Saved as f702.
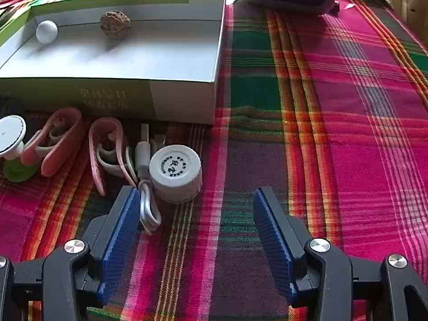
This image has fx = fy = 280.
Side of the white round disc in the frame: left.
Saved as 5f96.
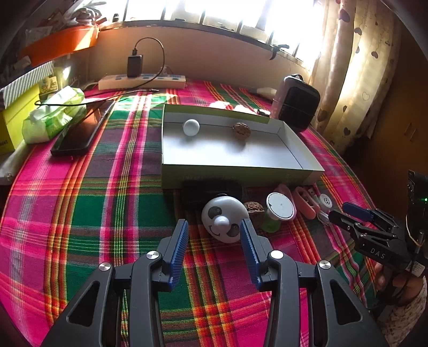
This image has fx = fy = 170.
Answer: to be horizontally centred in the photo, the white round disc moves left.
